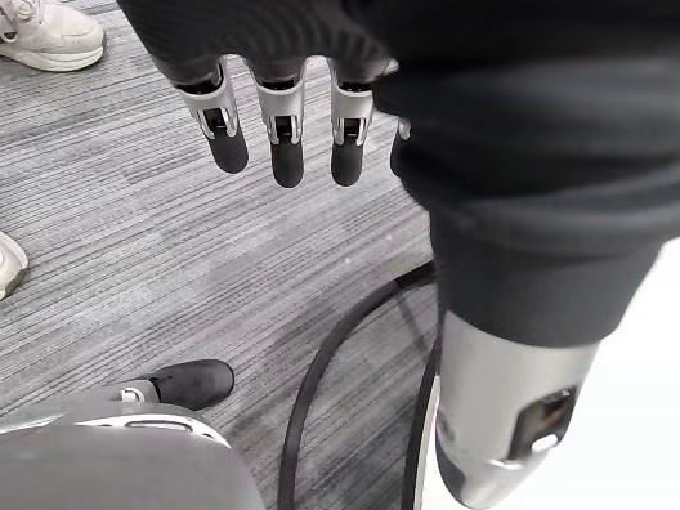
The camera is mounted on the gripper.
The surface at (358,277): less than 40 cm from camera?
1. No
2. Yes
1
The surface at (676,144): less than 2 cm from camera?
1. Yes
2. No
2
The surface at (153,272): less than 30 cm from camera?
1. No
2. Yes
1
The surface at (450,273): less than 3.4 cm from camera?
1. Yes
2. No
2
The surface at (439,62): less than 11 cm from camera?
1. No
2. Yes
2
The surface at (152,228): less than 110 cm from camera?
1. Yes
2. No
1
